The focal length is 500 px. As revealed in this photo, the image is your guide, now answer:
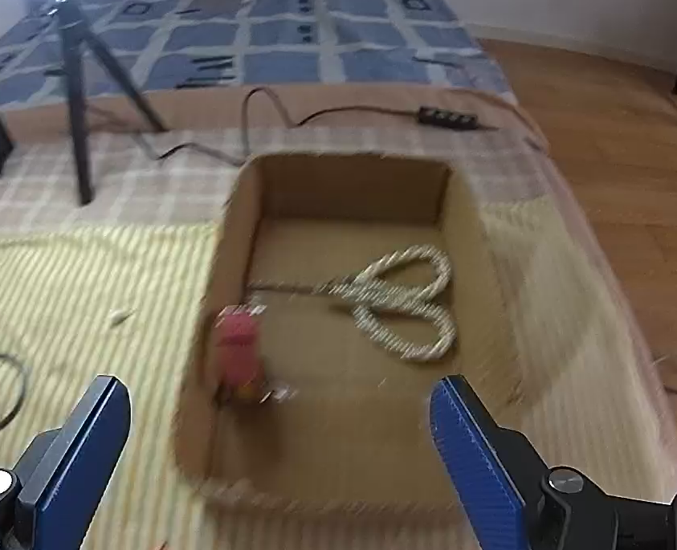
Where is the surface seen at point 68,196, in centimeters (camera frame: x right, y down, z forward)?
(-26.7, -7.7, 43.5)

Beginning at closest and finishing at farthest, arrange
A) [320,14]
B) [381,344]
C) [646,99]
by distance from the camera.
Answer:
1. [381,344]
2. [320,14]
3. [646,99]

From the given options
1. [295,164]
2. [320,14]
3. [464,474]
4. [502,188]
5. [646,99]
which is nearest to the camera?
[464,474]

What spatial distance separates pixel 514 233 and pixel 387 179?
12.4cm

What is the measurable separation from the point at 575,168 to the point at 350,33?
2.137ft

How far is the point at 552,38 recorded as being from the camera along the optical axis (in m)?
1.571

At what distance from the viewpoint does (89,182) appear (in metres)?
0.434

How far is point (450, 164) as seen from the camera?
37.5 centimetres

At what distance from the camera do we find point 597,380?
32.0 centimetres

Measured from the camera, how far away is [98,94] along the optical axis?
597 millimetres

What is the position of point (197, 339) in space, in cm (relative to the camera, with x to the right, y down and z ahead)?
(-7.8, 3.6, 26.7)

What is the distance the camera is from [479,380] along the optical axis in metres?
0.296

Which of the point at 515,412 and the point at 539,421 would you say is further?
the point at 539,421

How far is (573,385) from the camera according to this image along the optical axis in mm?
318

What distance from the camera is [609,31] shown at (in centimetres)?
153.2

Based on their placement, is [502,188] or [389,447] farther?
[502,188]

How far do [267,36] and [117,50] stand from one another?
25.4 cm

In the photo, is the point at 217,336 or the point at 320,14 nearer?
the point at 217,336

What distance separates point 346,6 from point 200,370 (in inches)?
32.96

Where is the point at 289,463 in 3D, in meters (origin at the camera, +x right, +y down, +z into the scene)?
(-0.027, 0.110, 0.274)

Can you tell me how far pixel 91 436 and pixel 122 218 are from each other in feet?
1.204

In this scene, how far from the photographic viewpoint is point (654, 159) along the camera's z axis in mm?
1138

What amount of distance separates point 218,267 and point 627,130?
4.507 ft
